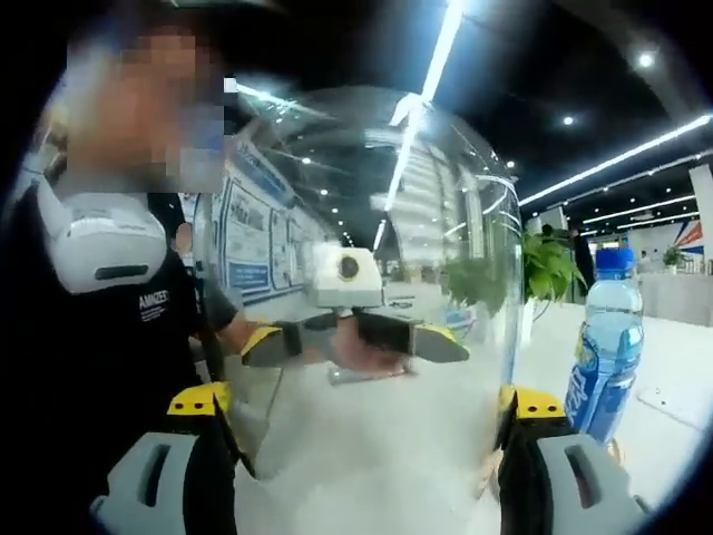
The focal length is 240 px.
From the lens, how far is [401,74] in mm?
1710

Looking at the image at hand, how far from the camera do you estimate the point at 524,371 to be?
0.367 metres

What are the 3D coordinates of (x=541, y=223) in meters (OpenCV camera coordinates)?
(3.823, -1.109, 3.981)

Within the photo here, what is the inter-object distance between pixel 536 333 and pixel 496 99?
2732mm

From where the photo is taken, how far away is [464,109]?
7.122 ft

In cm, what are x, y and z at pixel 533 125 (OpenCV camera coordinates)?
(218.9, -195.7, 202.1)

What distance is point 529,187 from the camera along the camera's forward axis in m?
3.504

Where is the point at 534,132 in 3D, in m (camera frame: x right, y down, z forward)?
(2.284, -1.937, 2.134)

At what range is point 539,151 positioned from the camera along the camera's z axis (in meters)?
2.464

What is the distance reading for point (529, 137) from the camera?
89.70 inches

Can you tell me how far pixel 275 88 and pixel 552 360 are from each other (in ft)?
9.848

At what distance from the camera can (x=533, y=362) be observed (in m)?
0.397

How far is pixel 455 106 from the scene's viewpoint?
214.8cm

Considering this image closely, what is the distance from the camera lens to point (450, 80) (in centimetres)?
174.0
